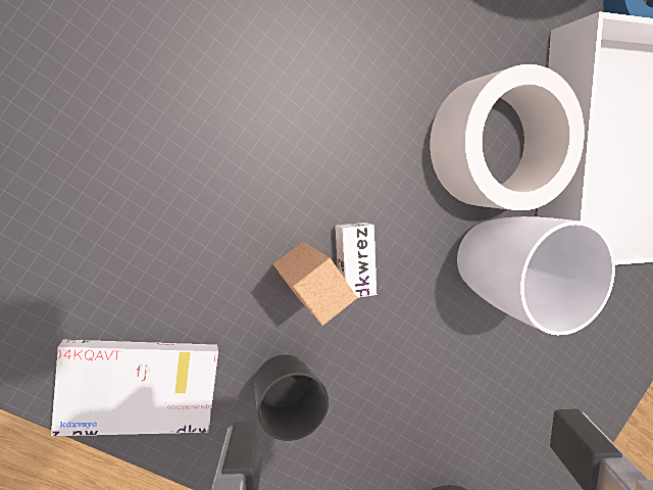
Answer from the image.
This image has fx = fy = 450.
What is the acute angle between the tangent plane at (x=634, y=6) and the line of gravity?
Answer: 90°.
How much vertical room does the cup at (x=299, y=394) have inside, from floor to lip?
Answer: 0.038 m.
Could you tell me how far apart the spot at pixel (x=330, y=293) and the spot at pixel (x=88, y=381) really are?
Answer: 0.169 m.
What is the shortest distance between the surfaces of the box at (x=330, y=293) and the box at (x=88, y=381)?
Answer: 0.067 m.
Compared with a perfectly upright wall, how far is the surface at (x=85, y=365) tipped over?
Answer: 90°.
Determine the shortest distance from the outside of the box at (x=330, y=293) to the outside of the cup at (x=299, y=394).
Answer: 0.043 m.
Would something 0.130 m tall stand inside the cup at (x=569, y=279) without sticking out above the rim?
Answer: No.
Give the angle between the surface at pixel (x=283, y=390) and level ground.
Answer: 0°.
